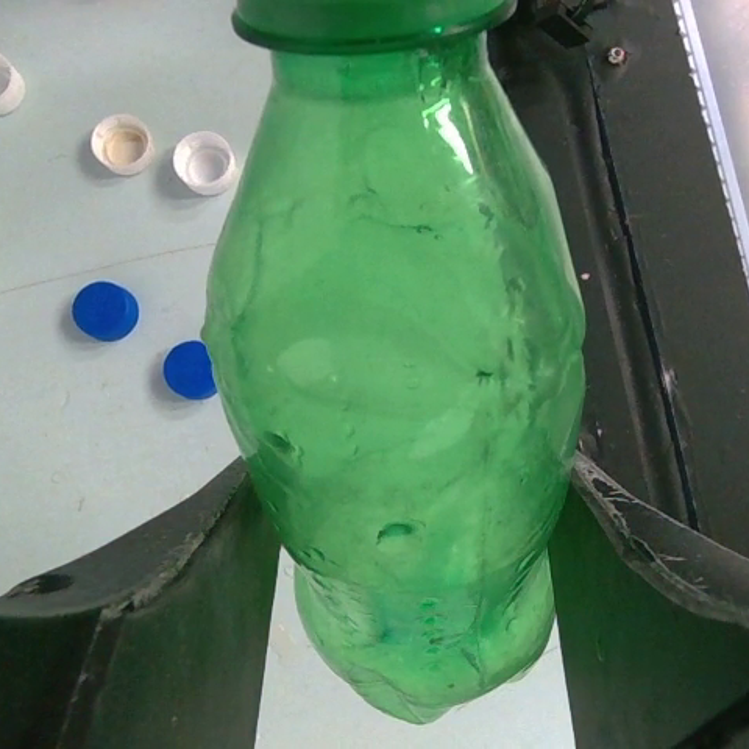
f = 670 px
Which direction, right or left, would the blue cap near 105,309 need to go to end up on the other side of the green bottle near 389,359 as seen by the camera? right
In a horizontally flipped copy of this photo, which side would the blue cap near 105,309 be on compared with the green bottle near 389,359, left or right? right
